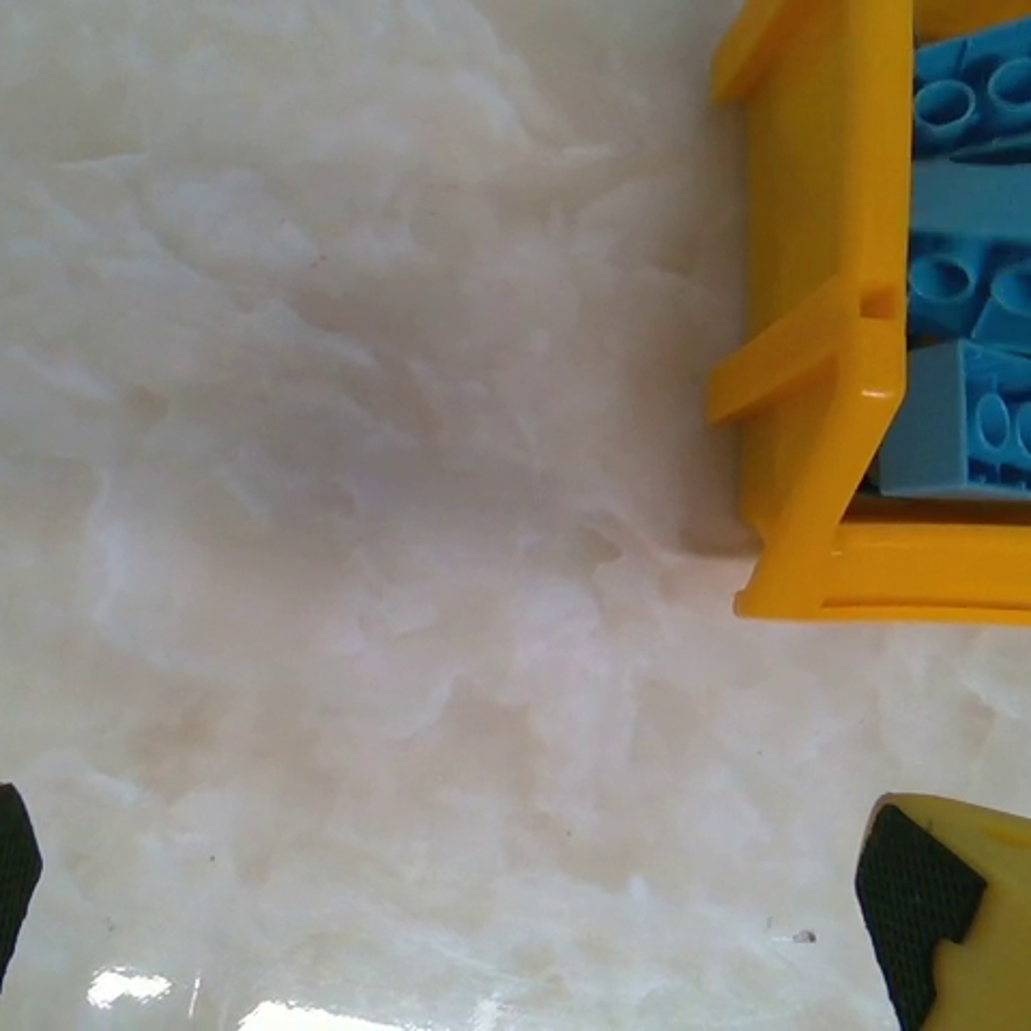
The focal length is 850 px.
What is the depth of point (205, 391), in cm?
21.7
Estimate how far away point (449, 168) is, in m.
0.227
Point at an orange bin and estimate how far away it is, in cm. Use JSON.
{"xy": [817, 69], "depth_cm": 18.2}
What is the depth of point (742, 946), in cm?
20.9
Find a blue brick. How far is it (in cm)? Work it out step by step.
Location: (993, 424)
Edges: (994, 500), (999, 352)
Size in pixels = √((999 - 994)² + (500 - 352)²) = 148 px
True size ≈ 3.3 cm
Distance = focal length · true size / size in pixels = 850 · 3.3 / 148 = 19.0 cm
